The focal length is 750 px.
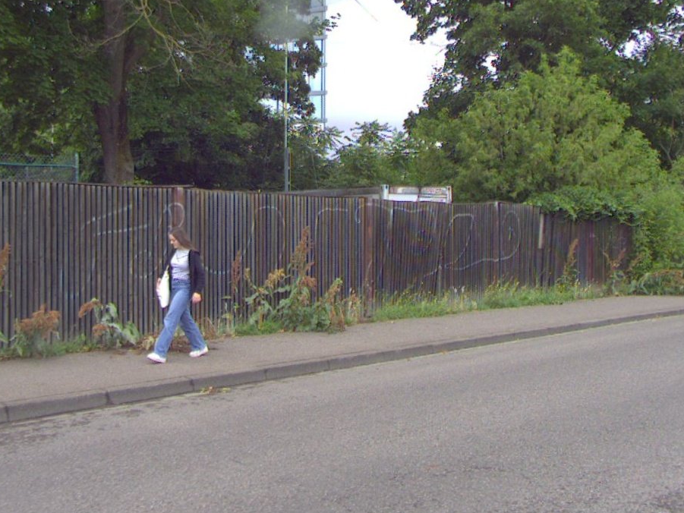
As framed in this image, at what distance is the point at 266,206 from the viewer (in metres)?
11.7

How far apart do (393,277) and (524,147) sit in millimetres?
9173

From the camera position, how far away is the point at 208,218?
10.8 meters

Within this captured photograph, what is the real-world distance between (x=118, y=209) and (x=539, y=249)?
35.5ft

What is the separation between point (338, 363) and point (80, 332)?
3.29m

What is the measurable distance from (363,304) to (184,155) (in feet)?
78.3

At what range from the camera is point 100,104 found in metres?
19.4

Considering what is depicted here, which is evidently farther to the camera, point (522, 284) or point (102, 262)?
point (522, 284)

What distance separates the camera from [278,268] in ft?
38.8

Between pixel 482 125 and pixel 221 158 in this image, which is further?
pixel 221 158

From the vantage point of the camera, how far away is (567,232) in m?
18.0

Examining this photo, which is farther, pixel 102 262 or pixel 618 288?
pixel 618 288

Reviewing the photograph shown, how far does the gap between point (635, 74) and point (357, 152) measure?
10600mm

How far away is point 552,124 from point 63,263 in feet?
59.8

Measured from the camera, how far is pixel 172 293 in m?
8.72

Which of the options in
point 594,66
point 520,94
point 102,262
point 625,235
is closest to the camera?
point 102,262

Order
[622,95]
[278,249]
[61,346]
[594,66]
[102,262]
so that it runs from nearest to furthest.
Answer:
[61,346] → [102,262] → [278,249] → [594,66] → [622,95]

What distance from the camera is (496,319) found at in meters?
12.5

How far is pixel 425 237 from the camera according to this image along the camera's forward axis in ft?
47.4

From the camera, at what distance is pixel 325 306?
11825 millimetres

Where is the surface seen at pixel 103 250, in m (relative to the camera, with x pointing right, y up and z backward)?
(-3.16, 0.07, -9.59)

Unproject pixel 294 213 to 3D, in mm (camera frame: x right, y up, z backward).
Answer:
(-798, 672, -12152)

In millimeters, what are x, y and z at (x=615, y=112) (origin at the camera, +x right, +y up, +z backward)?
(7904, 4103, -23541)
